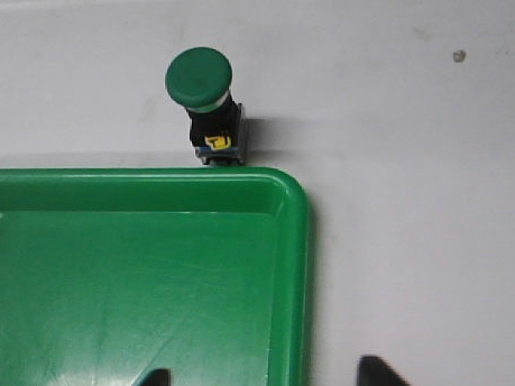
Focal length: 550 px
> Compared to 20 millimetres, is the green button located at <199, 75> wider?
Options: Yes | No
Yes
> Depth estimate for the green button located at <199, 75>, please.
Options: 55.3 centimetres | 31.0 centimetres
31.0 centimetres
